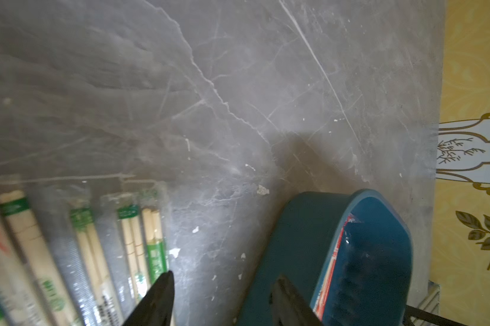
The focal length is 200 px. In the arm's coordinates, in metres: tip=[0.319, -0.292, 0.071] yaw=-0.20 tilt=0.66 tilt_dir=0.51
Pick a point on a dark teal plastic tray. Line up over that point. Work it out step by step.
Dark teal plastic tray: pixel (363, 315)
Where the gripper would land: (177, 242)
Error right in the image ≈ 0.205 m
Error up in the image ≈ -0.109 m
Image right, in the arm's axes = (cos(yaw), sin(yaw)) = (cos(-0.20), sin(-0.20)) = (0.980, -0.199)
Image up, in the arm's axes = (-sin(yaw), cos(yaw)) = (0.199, 0.980)
Move = error right × image right + error up × image up = 0.205 × (0.980, -0.199) + (-0.109) × (0.199, 0.980) = (0.179, -0.148) m
Target = tip + move = (0.319, -0.292) + (0.179, -0.148) = (0.498, -0.440) m
Length of the move = √(0.179² + (-0.148)²) = 0.232 m
Lined up already (within 0.02 m)? 0.232 ≥ 0.02, so no
